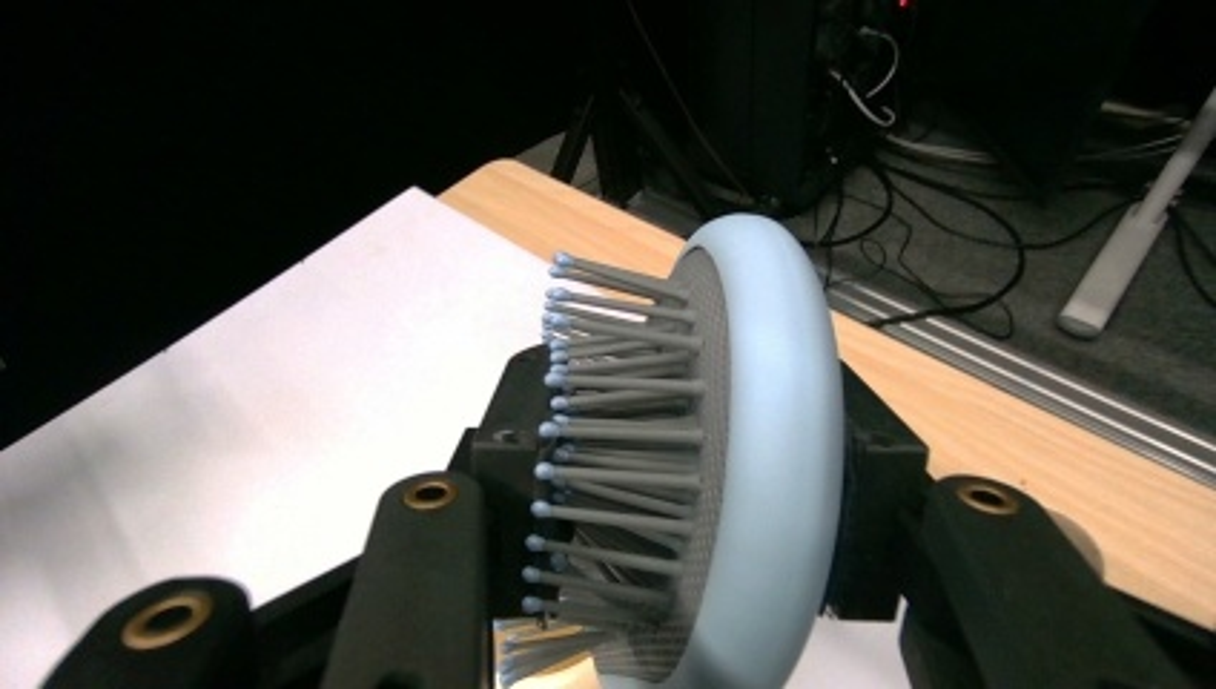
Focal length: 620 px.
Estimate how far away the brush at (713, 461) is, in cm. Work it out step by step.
Real size ≈ 3.6 cm
Edges: (543, 438), (839, 479)
Apparent size = √((839 - 543)² + (479 - 438)²) = 299 px
Depth = focal length × real size / apparent size = 620 × 3.6 / 299 = 7.5 cm
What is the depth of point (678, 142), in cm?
146.0
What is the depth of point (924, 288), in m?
1.288
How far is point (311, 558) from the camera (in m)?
0.355
